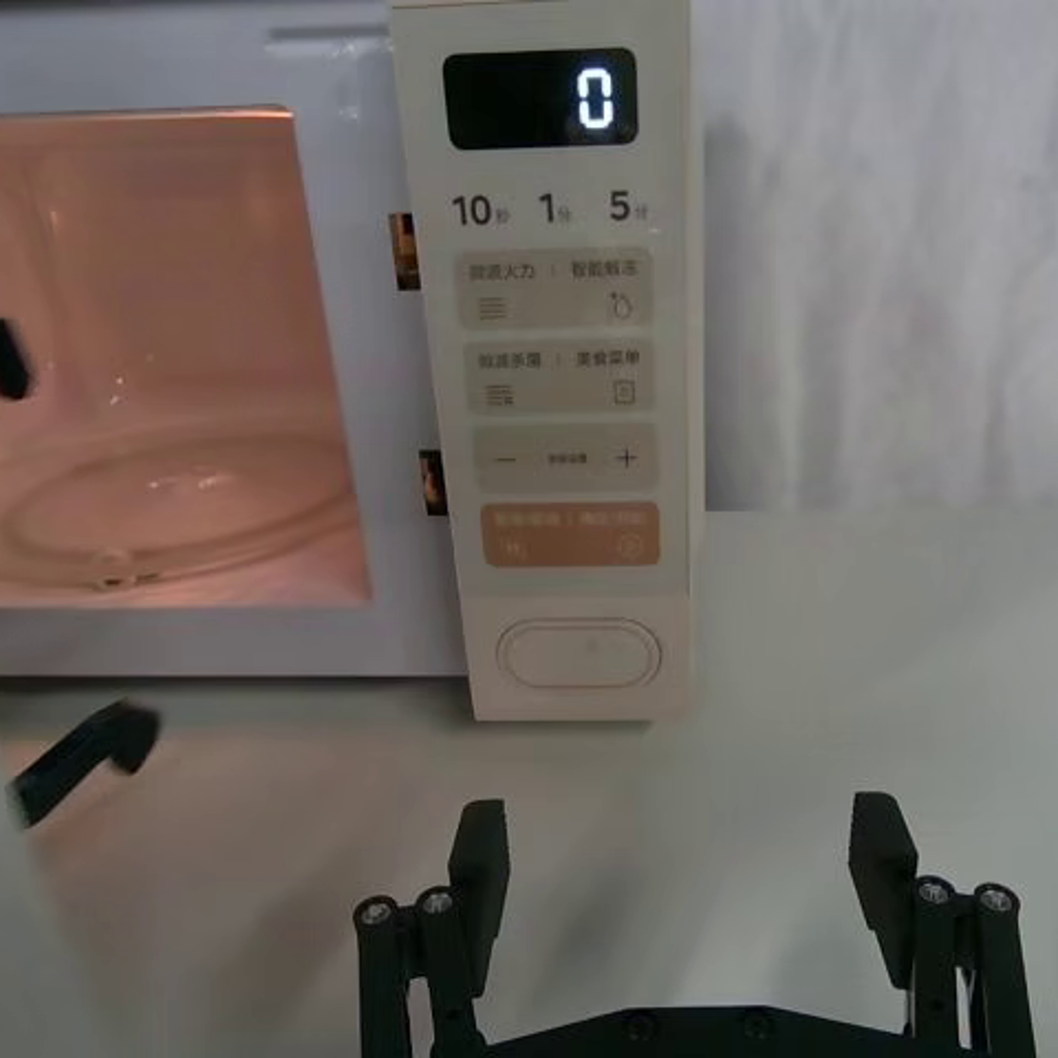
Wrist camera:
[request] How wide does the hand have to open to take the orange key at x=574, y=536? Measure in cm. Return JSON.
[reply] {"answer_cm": 2.2}
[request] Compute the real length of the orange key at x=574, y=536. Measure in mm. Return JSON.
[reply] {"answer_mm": 58}
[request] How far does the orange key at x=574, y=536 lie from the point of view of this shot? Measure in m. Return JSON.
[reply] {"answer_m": 0.286}
